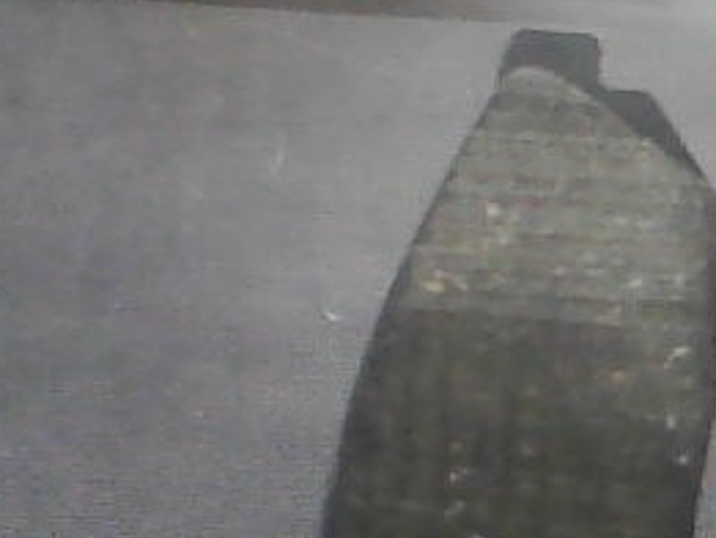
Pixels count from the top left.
(1) Using depth, how far is pixel 245,380 from pixel 580,179?
Solution: 45.8 cm
(2) what is distance of pixel 602,179 to the camera
Solution: 13.5 cm
(3) What is the depth value of pixel 256,152?
Solution: 78.9 cm
(4) Estimate depth: pixel 456,371.
Solution: 12.6 cm
(5) Depth check: which is nearer the camera, pixel 349,297 or pixel 580,179?
Solution: pixel 580,179
(6) the depth at pixel 17,399?
Solution: 56.4 cm
(7) From the camera, how far is pixel 245,380?
Solution: 58.4 cm
